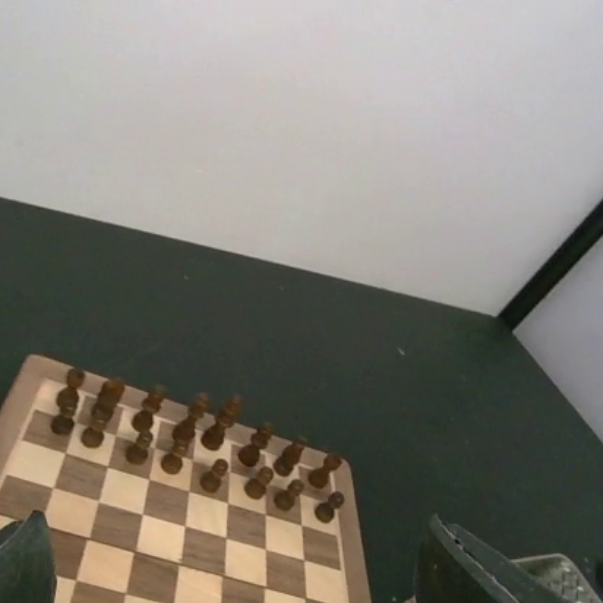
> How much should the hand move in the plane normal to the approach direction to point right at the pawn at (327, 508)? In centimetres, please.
right 6.8, down 22.7
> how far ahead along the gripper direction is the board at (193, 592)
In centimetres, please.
18.9
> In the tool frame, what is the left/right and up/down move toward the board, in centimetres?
left 2.8, down 21.9
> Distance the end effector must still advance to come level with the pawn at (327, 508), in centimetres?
27.9
